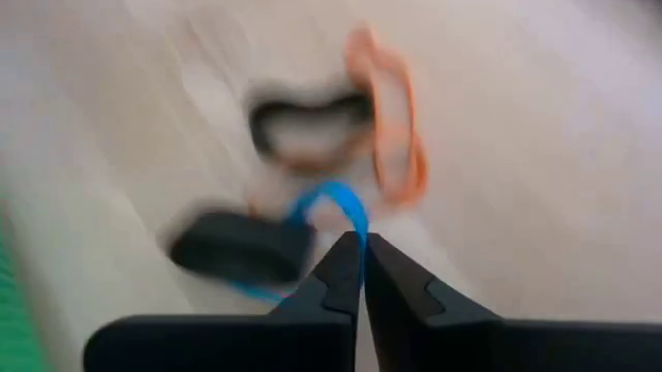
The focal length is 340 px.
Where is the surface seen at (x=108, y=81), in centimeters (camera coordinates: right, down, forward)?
(-11.0, -5.2, 16.3)

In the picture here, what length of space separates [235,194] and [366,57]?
0.087m

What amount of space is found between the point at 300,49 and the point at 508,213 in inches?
4.65

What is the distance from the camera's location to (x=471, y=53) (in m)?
0.154

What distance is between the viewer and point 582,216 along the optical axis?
13.2 centimetres

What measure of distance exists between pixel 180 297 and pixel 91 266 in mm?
42

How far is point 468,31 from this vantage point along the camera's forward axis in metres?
0.157

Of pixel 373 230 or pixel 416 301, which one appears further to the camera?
pixel 373 230

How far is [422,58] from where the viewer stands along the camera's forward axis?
0.155 m

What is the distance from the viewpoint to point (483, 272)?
0.424 feet

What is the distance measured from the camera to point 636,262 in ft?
0.415

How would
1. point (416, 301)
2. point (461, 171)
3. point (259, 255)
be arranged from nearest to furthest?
point (416, 301) < point (259, 255) < point (461, 171)

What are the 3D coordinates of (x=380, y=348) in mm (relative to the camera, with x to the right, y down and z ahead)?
(13, 42, 87)

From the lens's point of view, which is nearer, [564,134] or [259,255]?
[259,255]

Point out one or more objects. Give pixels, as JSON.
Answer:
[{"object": "blue rubber band", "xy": [336, 198]}, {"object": "orange band", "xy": [391, 124]}, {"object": "black band", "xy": [310, 122]}]

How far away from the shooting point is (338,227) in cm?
13.7

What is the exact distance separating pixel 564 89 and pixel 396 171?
8.4 centimetres

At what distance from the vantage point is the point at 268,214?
0.462 ft
